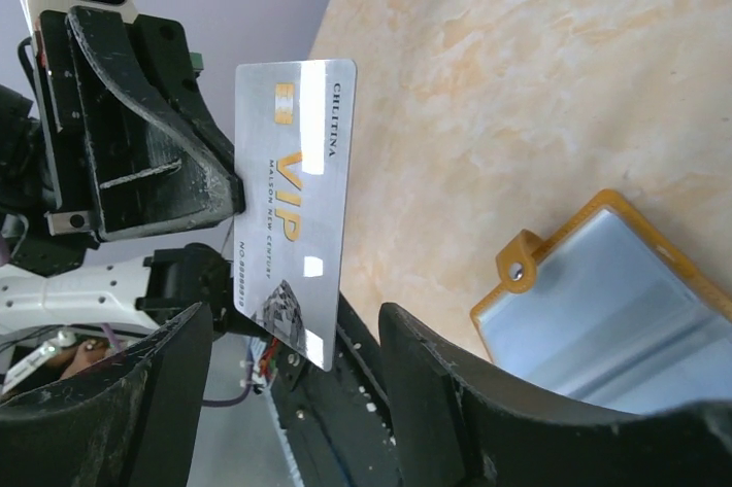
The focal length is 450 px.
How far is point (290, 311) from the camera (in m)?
0.14
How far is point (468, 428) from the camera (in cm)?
6.9
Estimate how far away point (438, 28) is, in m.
0.38
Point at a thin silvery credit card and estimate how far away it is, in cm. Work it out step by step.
Pixel: (293, 95)
Endpoints: (281, 339), (296, 62)
Apparent size = √((296 - 281)² + (339 - 62)²) = 277 px
True size ≈ 8.3 cm
Depth = focal length · true size / apparent size = 450 · 8.3 / 277 = 13.5 cm
